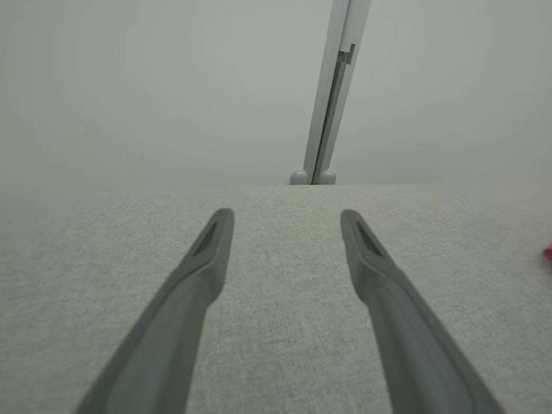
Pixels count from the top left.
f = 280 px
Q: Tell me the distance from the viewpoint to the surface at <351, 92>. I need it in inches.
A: 21.6
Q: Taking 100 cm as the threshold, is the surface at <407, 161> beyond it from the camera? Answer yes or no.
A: no
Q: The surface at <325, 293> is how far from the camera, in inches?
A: 7.1
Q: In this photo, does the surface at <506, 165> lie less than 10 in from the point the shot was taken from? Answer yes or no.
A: no
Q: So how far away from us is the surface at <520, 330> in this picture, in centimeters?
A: 16.5
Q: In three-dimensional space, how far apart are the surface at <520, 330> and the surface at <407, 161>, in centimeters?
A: 56.5
